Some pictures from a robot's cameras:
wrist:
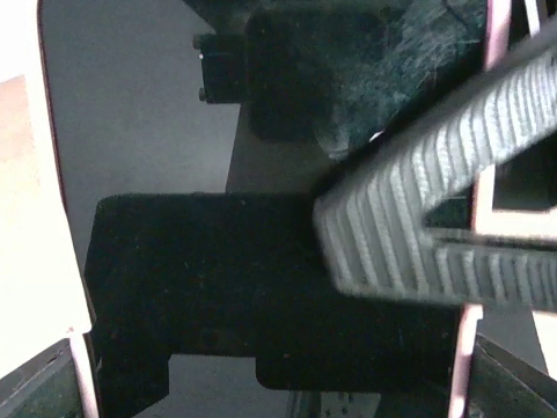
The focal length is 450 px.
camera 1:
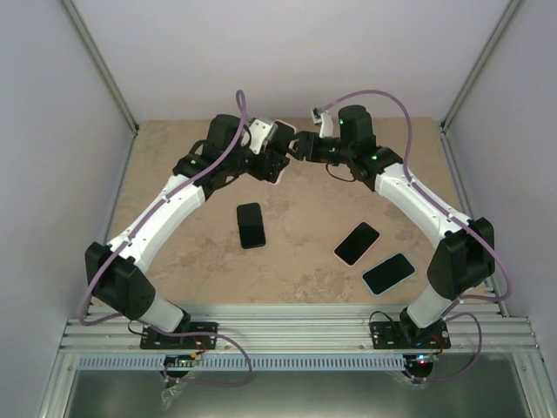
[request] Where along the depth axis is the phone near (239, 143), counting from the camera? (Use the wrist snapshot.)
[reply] approximately 8.0 cm
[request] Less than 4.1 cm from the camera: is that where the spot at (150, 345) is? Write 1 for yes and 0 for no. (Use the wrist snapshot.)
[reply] 0
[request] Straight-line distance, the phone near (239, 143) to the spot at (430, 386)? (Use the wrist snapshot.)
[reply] approximately 6.0 cm
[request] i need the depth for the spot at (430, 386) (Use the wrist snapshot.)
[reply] approximately 9.0 cm
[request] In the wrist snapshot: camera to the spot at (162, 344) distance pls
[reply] approximately 9.1 cm
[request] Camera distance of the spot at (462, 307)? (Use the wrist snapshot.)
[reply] approximately 8.5 cm
